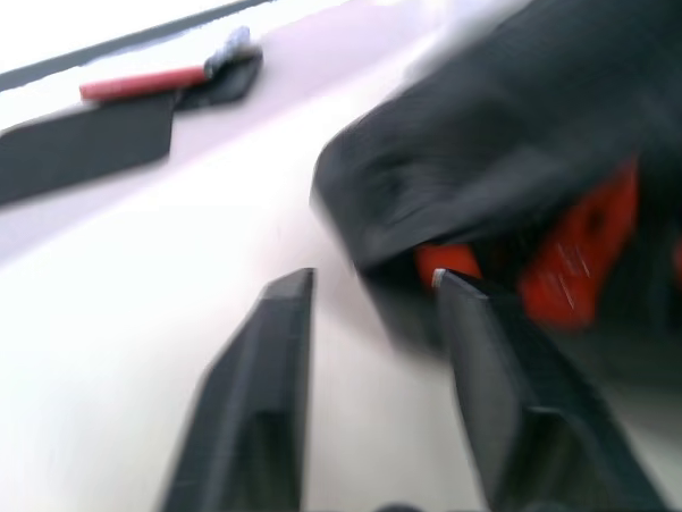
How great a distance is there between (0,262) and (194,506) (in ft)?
0.86

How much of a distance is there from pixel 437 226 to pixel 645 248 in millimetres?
59

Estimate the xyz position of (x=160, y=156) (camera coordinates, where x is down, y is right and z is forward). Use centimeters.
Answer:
(-7.7, -14.0, 34.9)

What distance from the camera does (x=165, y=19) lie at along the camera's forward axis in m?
0.87

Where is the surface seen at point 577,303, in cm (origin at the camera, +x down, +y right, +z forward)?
(1.4, 7.0, 13.2)

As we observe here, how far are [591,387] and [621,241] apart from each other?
0.07 metres

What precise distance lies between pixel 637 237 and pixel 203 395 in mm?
121

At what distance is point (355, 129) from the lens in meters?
0.16

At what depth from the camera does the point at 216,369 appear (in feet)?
0.24

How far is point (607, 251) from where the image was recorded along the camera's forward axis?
12.9 centimetres

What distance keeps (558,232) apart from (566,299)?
20 millimetres

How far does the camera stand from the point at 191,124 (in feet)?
1.33

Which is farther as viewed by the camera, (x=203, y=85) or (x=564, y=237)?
(x=203, y=85)

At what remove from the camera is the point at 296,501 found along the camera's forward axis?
7.9 centimetres

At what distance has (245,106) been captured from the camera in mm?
422

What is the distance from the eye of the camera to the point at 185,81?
0.49 m

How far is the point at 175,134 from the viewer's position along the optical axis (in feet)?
1.28

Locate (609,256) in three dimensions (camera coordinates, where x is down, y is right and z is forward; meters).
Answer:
(0.000, 0.078, 0.129)
